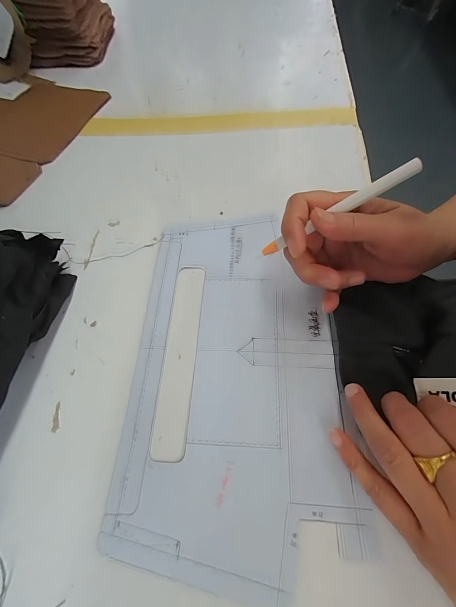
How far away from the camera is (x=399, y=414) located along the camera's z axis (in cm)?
16.1

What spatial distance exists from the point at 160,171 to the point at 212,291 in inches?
7.33

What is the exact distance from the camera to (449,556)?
0.133m

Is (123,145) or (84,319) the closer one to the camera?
(84,319)

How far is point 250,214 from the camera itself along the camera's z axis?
298 millimetres

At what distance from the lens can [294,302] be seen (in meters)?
0.243

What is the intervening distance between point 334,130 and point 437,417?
13.62 inches

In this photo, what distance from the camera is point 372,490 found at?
15.7 centimetres

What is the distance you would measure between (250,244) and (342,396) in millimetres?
160

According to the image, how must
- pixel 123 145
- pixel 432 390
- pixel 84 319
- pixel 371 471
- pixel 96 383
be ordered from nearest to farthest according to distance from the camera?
pixel 371 471 → pixel 432 390 → pixel 96 383 → pixel 84 319 → pixel 123 145

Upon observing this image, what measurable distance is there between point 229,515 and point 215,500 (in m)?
0.012

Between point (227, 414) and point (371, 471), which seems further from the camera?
point (227, 414)

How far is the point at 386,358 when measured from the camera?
20.4cm

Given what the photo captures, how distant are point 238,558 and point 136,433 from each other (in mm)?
100

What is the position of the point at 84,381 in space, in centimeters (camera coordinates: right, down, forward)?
(-11.7, 6.4, 22.5)

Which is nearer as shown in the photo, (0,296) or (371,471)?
(371,471)

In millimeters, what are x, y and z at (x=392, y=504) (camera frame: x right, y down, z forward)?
(90, 110, 152)

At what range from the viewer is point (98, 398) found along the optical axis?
22.2 cm

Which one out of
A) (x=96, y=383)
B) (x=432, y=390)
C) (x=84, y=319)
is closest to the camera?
(x=432, y=390)

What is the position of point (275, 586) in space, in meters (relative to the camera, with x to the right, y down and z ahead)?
(0.028, 0.165, 0.161)

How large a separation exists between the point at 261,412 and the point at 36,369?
187 mm

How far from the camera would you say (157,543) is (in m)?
0.173

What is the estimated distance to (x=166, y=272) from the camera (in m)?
0.268
